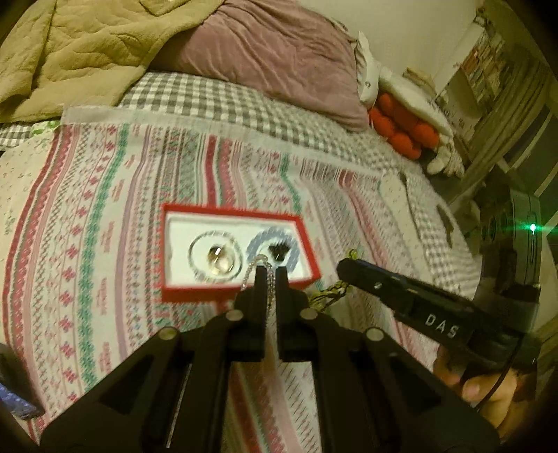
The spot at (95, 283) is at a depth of 166 mm.
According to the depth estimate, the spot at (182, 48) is 385 mm from the camera.
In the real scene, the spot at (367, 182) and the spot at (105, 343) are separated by 624 mm, point to point.
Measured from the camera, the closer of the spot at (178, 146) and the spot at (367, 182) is the spot at (178, 146).
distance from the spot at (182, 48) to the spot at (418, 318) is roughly 652 mm
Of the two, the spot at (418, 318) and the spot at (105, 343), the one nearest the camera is the spot at (418, 318).
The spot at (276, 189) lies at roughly 374 mm from the camera.
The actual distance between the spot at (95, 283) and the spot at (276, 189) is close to 312 mm.
